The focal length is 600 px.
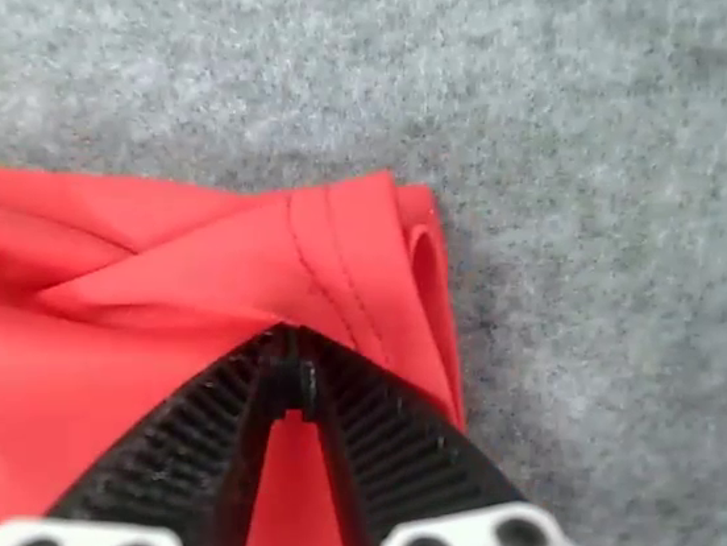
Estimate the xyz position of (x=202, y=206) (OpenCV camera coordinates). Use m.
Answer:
(-0.035, -0.014, 0.128)

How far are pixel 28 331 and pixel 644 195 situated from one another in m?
0.137

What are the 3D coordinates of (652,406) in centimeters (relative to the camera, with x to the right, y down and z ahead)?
(6.4, 3.0, 13.8)

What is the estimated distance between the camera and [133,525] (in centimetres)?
7.9

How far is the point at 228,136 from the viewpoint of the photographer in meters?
0.130

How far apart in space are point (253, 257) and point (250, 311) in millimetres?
13

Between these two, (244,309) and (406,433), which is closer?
(406,433)

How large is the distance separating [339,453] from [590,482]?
0.074m

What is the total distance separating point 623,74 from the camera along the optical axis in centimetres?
12.3

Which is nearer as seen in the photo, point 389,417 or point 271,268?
point 389,417

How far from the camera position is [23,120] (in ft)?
0.431

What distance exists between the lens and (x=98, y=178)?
5.14 inches

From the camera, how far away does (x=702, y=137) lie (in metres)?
0.125

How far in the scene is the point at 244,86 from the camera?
0.418 ft

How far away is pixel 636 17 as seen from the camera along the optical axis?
0.121 m

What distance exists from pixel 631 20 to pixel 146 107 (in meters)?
0.102

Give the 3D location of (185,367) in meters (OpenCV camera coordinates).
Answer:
(-0.040, 0.021, 0.133)

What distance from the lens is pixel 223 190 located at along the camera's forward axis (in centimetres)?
13.1

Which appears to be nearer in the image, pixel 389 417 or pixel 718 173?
pixel 389 417
